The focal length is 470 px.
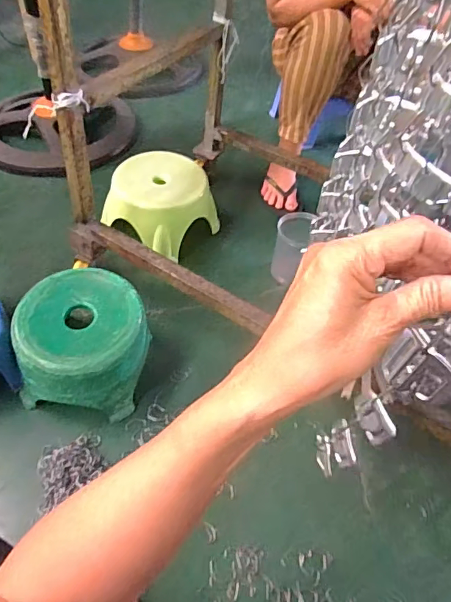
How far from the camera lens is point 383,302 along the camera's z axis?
0.793 feet

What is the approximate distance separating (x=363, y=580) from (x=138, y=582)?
55.0cm

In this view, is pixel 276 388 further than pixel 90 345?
No

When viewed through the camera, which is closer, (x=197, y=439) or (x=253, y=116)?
(x=197, y=439)

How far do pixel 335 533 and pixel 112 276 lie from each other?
0.538 m

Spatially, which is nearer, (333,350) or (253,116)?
(333,350)

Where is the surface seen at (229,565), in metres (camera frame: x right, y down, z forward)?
(0.003, 0.371, 0.720)

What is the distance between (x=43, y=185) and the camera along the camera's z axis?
1253mm

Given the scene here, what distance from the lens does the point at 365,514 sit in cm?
78.5

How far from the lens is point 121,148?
1392 millimetres

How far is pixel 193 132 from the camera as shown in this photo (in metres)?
1.471

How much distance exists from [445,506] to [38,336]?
2.276 feet

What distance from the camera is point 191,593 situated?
692 millimetres

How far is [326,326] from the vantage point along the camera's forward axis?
0.767 feet

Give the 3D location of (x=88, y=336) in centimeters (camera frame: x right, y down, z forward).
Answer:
(-21.8, 5.5, 74.7)

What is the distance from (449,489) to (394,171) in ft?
2.081

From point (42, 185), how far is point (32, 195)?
0.044m

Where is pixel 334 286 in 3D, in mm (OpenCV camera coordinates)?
(52, -8, 232)

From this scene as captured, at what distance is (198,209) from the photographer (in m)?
1.057

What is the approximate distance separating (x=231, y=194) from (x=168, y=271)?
0.493m

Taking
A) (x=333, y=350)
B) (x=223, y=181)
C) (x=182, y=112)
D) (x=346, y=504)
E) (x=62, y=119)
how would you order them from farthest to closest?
(x=182, y=112), (x=223, y=181), (x=346, y=504), (x=62, y=119), (x=333, y=350)

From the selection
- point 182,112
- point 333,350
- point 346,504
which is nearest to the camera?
point 333,350

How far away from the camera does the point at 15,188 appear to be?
1240 millimetres
